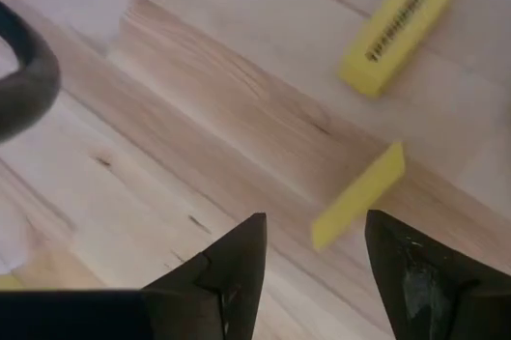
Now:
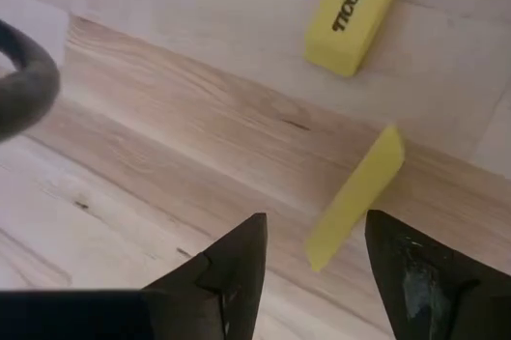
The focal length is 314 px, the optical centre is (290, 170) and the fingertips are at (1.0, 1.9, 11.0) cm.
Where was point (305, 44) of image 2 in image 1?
[341, 65]
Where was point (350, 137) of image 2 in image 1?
[361, 146]
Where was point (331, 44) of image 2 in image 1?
[363, 70]
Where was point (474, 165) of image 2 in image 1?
[456, 186]
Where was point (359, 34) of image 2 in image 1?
[388, 66]
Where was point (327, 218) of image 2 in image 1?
[330, 211]
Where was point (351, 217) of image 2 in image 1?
[353, 210]
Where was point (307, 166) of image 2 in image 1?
[320, 164]
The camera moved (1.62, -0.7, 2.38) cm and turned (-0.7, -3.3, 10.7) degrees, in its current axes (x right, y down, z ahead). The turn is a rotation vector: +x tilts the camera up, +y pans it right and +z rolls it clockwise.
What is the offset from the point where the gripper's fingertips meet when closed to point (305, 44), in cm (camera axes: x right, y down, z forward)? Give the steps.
In image 1: (341, 65)
Lens distortion: small
Without the rotation = (341, 65) rotated by (0.7, 3.3, -10.7) degrees = (339, 50)
Shift in x = 339 - 305 = 34 px
Pixels from centre = 339 - 290 = 49 px
Depth = (focal length × move right - pixels from centre × move ahead) / shift = (314 × 1.62 - 49 × 2.38) / 34 = (508.68 - 116.62) / 34 = 392.06 / 34 = 11.5 cm
Right of the camera = (x - centre x) × depth / focal length = (305 - 290) × 11.5 / 314 = 0.5 cm
Down from the camera = (y - centre y) × depth / focal length = (44 - 170) × 11.5 / 314 = -4.6 cm
From the fingertips = (right, down, depth) - fingertips = (0.5, -4.6, 11.5) - (1.0, 1.9, 11.0) = (-0.5, -6.5, 0.5) cm
Would the fingertips close on that exact spot? no
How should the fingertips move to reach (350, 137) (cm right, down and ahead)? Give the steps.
In image 1: (361, 146)
Lens distortion: small
Without the rotation = (361, 146) rotated by (0.7, 3.3, -10.7) degrees = (374, 127)
Shift in x = 374 - 350 = 24 px
Pixels from centre = 374 - 290 = 84 px
Depth = (focal length × move right - pixels from centre × move ahead) / shift = (314 × 1.62 - 84 × 2.38) / 24 = (508.68 - 199.92) / 24 = 308.76 / 24 = 12.9 cm
Right of the camera = (x - centre x) × depth / focal length = (350 - 290) × 12.9 / 314 = 2.5 cm
Down from the camera = (y - centre y) × depth / focal length = (137 - 170) × 12.9 / 314 = -1.4 cm
From the fingertips = (right, down, depth) - fingertips = (2.5, -1.4, 12.9) - (1.0, 1.9, 11.0) = (1.5, -3.3, 1.9) cm
Would the fingertips close on that exact spot? no
